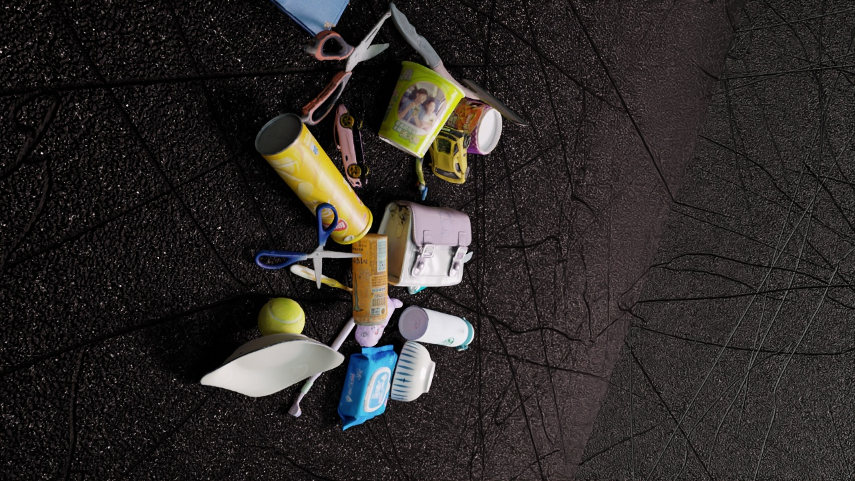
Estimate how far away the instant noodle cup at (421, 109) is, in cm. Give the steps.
Edges: (436, 72), (396, 147)
True size parallel to the image plane: about 13.4 cm
Size in the image = sqrt((436 - 396)^2 + (147 - 72)^2) = 85 px
Focal length: about 610 px
Depth = focal length * true size / size in the image = 610 * 13.4 / 85 = 96.2 cm
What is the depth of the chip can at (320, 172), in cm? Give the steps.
Edges: (268, 120), (362, 237)
True size parallel to the image plane: about 20.9 cm
Size in the image = sqrt((362 - 268)^2 + (237 - 120)^2) = 150 px
Depth = focal length * true size / size in the image = 610 * 20.9 / 150 = 85.0 cm
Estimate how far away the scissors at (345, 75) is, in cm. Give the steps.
Edges: (390, 15), (301, 115)
True size parallel to the image plane: about 18.5 cm
Size in the image = sqrt((390 - 301)^2 + (115 - 15)^2) = 134 px
Depth = focal length * true size / size in the image = 610 * 18.5 / 134 = 84.2 cm
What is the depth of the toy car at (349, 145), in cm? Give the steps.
Edges: (343, 105), (356, 188)
True size parallel to the image plane: about 12.2 cm
Size in the image = sqrt((356 - 343)^2 + (188 - 105)^2) = 84 px
Depth = focal length * true size / size in the image = 610 * 12.2 / 84 = 88.6 cm
